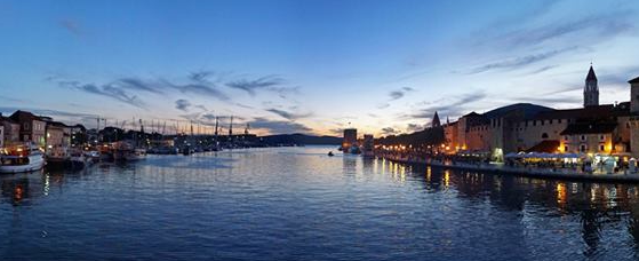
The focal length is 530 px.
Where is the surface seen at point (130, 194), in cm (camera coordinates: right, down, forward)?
(-1637, 547, 4524)

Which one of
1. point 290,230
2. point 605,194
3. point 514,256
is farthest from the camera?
point 605,194

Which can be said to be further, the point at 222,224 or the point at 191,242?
the point at 222,224

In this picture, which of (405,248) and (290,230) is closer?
(405,248)

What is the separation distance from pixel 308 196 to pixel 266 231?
63.8ft

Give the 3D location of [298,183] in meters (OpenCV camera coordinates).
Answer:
(-2.54, 6.17, 62.33)

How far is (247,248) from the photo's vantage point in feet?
74.4

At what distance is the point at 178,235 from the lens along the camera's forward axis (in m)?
25.6

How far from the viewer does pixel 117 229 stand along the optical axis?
26.8 metres

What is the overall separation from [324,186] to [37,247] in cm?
3991

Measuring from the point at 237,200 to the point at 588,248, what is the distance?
25.2 metres

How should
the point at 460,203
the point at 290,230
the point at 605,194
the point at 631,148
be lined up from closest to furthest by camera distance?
the point at 290,230 < the point at 460,203 < the point at 605,194 < the point at 631,148

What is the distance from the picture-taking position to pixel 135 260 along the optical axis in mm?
20025

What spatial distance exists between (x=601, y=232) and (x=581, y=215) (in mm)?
7074

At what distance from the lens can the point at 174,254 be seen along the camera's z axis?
2126cm

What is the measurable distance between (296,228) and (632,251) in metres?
15.2

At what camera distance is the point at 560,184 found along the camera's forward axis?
61.5 m

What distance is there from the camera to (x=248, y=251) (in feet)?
72.9

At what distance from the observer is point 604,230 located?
28.8m

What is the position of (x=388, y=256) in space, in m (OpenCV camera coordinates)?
(2.67, 5.01, 21.62)

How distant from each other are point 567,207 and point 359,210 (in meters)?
15.0

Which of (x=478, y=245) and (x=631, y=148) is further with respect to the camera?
(x=631, y=148)

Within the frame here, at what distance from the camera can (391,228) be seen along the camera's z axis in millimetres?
28969
